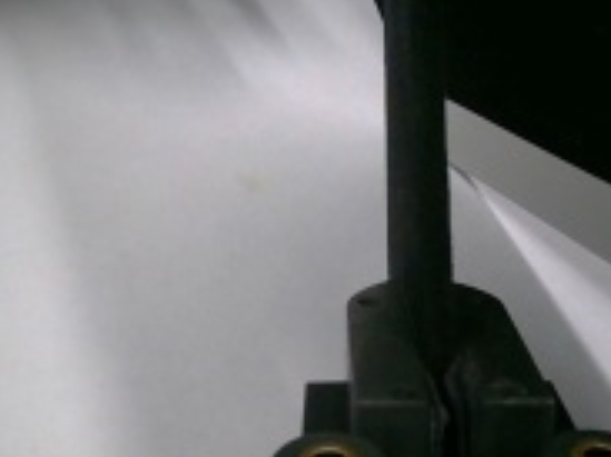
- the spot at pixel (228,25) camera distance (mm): 283
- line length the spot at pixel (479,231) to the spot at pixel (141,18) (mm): 161
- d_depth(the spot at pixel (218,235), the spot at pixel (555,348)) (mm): 36
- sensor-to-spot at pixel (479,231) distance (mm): 206
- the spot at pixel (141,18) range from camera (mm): 290
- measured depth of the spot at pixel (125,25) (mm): 287
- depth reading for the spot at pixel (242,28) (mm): 281
